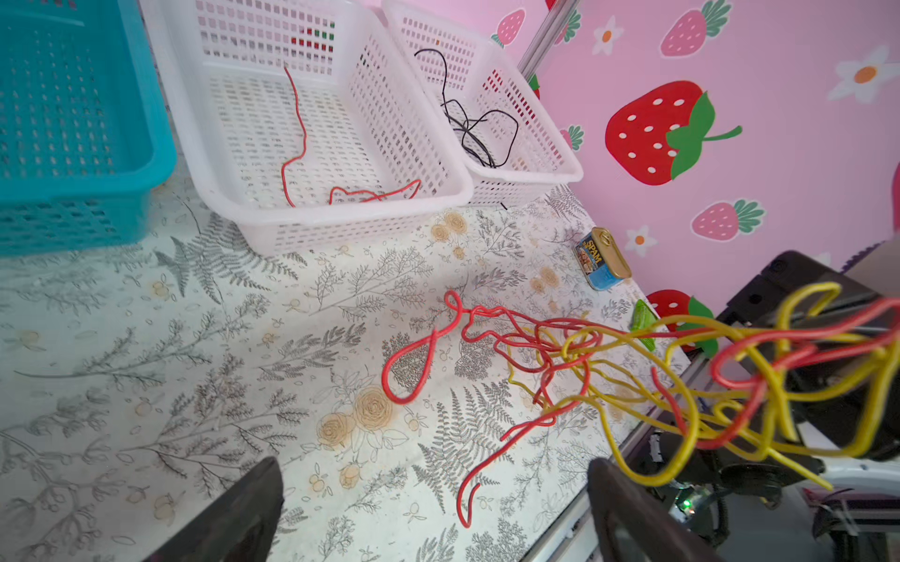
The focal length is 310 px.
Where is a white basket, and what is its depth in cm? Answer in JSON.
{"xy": [226, 45], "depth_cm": 39.7}
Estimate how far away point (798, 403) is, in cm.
17.7
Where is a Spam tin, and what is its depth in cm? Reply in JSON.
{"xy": [604, 266], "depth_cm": 54.5}
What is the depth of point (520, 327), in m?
0.443
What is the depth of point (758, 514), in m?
0.484
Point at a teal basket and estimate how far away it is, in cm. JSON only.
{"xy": [86, 133], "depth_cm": 30.2}
